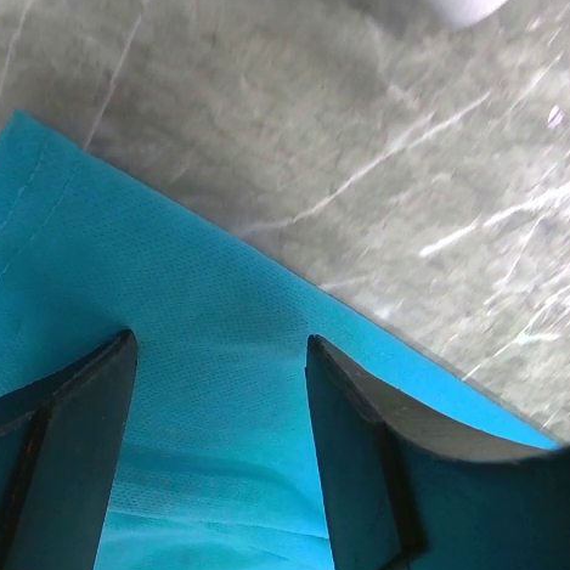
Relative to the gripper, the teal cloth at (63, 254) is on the left.
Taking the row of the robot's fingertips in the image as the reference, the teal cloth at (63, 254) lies above it.
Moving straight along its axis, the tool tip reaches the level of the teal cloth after 0.9 cm.
